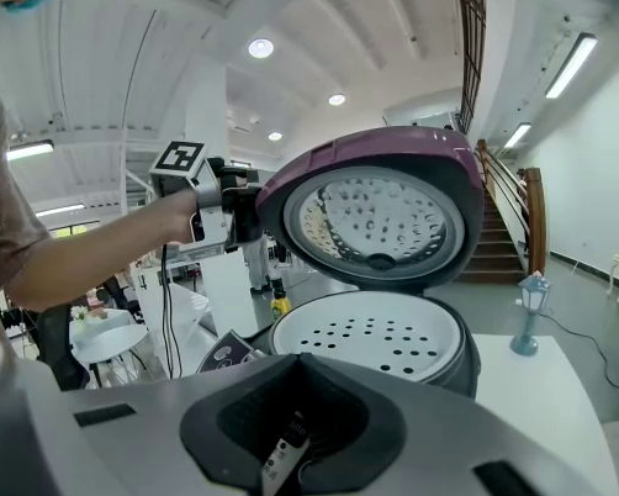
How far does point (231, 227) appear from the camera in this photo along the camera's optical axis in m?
0.226

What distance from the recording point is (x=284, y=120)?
21.687 feet

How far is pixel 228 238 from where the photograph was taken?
0.772 ft

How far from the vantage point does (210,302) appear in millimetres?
1145

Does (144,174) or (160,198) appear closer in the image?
(160,198)

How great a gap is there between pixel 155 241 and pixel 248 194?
137 millimetres

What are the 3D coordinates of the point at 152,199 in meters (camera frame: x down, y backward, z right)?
(-0.381, -1.107, -1.150)

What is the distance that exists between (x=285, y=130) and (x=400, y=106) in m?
4.521

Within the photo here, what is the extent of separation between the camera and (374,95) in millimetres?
5504

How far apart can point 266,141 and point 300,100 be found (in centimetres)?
218.4

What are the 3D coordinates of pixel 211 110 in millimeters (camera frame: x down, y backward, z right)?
(-1026, -1110, -704)

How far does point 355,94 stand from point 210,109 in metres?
6.975

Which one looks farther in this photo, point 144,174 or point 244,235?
point 144,174

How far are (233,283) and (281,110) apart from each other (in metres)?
7.246

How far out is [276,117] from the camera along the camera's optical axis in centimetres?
633.1

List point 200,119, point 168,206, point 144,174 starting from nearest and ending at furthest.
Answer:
point 168,206, point 200,119, point 144,174

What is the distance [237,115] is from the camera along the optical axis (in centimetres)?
536.1

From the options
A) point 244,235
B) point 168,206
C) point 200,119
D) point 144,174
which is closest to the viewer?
point 168,206

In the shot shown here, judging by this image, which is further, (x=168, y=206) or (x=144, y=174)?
(x=144, y=174)

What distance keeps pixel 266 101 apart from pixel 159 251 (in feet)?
21.836

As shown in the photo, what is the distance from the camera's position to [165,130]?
1.772 m

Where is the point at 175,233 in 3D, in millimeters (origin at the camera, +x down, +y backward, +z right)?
(-20, -201, -166)

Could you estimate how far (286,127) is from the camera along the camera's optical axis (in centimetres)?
709.0
